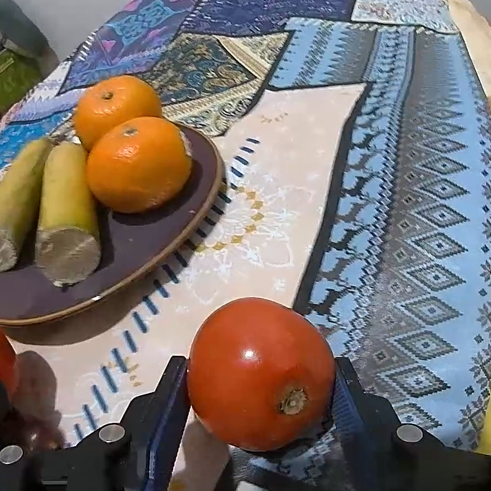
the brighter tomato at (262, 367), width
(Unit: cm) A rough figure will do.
roughly 4 centimetres

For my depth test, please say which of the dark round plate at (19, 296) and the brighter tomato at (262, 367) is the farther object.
the dark round plate

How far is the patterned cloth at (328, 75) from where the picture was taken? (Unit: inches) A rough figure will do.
roughly 10 inches

